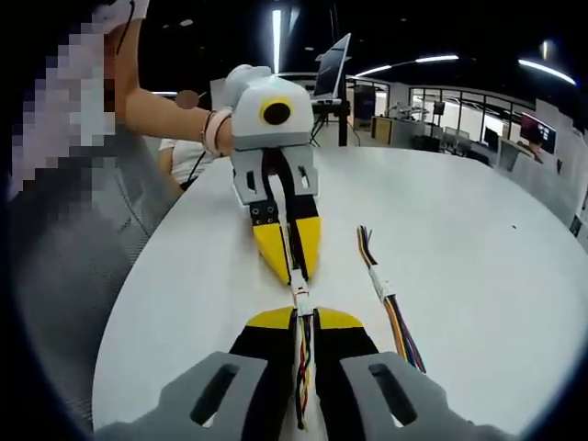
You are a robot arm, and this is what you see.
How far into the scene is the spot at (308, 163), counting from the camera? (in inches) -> 7
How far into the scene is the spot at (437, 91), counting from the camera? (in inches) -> 133
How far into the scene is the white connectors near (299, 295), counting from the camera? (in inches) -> 5
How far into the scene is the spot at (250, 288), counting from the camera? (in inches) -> 6
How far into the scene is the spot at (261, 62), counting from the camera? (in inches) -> 142
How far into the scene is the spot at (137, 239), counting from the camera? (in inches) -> 8
